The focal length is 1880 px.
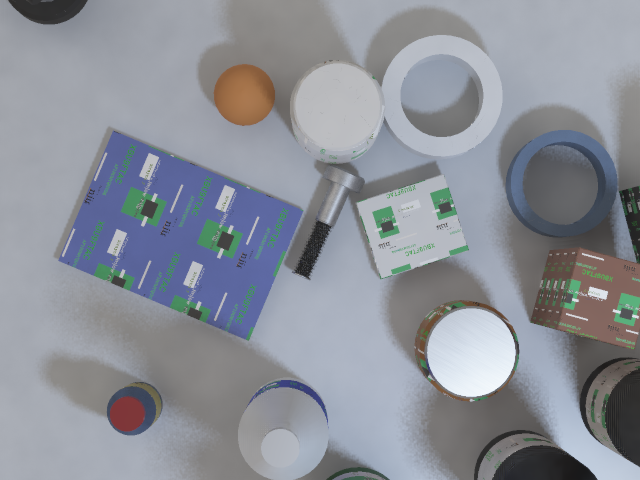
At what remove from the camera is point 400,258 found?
1736mm

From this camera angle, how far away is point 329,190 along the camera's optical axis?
1.74 metres

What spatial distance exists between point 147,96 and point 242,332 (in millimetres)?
239

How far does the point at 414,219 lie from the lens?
5.696 ft

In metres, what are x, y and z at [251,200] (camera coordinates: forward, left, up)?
(1.755, 0.064, 0.037)

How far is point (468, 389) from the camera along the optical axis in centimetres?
164.5

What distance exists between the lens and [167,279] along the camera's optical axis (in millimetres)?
1754

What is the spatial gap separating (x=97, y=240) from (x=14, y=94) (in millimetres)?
159

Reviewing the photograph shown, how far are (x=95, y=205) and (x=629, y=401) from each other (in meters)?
0.54

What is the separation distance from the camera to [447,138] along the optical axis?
1.72 m

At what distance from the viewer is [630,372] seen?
1607 mm

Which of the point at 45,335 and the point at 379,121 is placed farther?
the point at 45,335

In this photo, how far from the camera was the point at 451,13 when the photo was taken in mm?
1768

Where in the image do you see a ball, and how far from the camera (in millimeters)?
[244,94], 1709 millimeters

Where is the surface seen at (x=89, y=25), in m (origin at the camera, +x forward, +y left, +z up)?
(1.767, 0.216, 0.201)

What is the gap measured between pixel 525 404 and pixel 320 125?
350mm
